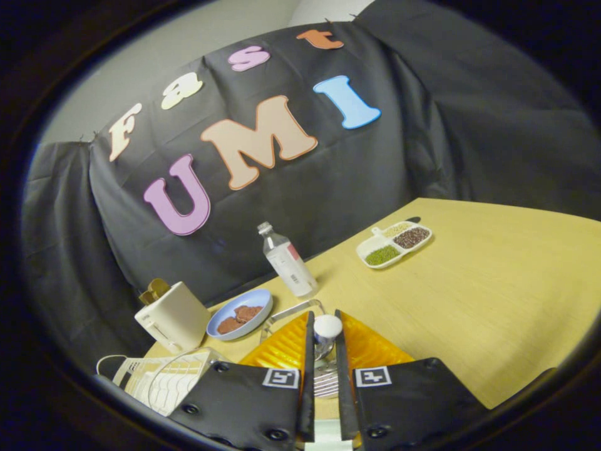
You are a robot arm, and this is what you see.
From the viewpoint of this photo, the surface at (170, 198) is seventy-three centimetres away.
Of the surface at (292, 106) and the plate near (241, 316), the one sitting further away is the surface at (292, 106).
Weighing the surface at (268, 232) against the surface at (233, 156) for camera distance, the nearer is the surface at (268, 232).
